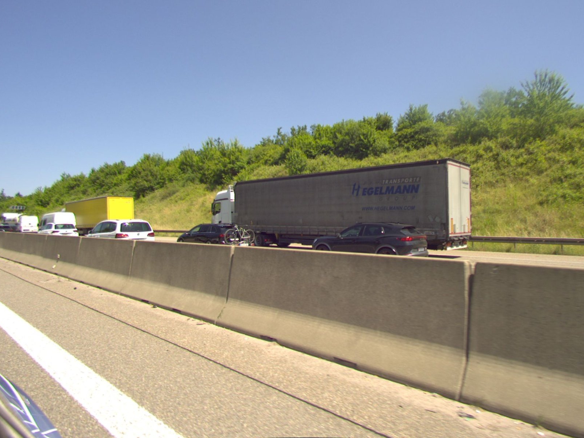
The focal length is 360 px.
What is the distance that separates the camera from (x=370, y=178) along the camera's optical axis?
632 inches

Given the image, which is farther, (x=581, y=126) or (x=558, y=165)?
(x=581, y=126)

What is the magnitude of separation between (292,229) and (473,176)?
362 inches

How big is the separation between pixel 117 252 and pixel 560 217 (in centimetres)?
2281

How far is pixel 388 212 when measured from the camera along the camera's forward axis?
15.4 meters

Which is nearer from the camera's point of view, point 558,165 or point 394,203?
point 394,203

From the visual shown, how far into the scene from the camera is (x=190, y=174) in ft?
217

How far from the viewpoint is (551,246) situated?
55.3 feet

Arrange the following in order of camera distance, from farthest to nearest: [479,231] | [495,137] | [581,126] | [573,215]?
[495,137], [581,126], [573,215], [479,231]

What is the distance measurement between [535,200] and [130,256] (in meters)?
24.2

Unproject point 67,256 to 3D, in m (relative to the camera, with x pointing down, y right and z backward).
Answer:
(1.07, -6.54, -10.97)

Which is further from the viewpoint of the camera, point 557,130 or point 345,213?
point 557,130

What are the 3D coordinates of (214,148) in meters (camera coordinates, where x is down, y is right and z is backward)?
(-12.65, -14.24, -67.49)

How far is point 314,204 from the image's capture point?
18.4m

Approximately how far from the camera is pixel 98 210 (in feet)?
128

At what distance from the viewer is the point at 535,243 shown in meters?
17.2

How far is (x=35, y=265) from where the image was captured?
42.0 ft

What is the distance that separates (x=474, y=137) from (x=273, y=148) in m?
31.5

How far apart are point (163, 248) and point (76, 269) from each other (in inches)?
188

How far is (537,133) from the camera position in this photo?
2980cm

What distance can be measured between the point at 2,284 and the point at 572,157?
31137 mm

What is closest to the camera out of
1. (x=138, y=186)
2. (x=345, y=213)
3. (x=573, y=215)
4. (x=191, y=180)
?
(x=345, y=213)

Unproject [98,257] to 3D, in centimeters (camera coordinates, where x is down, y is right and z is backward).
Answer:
(92, -481, -930)
